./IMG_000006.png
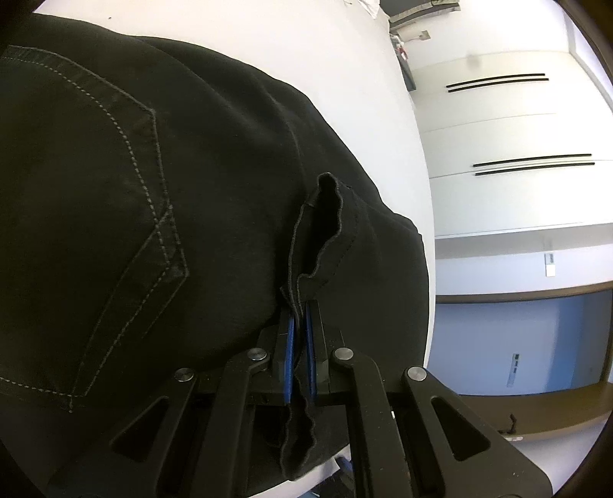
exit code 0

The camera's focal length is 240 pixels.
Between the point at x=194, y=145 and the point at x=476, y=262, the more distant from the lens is the point at x=476, y=262.
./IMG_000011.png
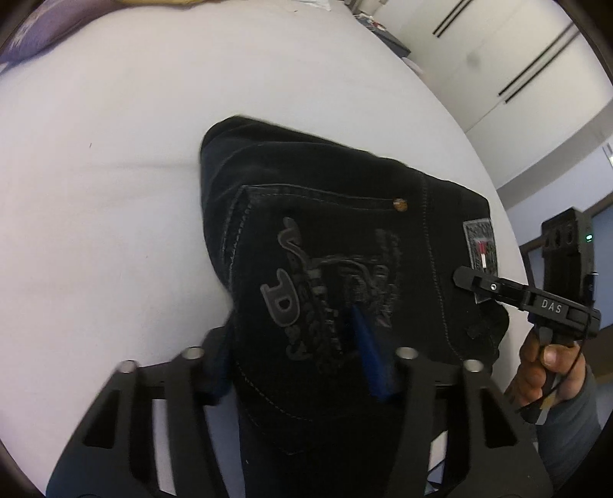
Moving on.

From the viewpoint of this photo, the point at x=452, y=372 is 6.3 centimetres away.
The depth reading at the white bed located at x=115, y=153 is 11.8 centimetres.
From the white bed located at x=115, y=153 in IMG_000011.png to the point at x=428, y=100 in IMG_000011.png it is 60.9 centimetres.
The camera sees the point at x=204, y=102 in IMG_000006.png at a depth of 9.9 centimetres.
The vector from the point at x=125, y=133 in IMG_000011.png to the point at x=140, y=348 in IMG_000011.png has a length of 15.2 centimetres.
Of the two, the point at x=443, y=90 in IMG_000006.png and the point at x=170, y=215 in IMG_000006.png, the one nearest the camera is the point at x=170, y=215 in IMG_000006.png.
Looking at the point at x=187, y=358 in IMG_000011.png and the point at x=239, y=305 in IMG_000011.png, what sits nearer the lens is the point at x=187, y=358 in IMG_000011.png.
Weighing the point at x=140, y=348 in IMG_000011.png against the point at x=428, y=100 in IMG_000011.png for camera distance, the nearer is the point at x=140, y=348 in IMG_000011.png.
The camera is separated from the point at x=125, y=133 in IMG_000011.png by 12.6 centimetres.
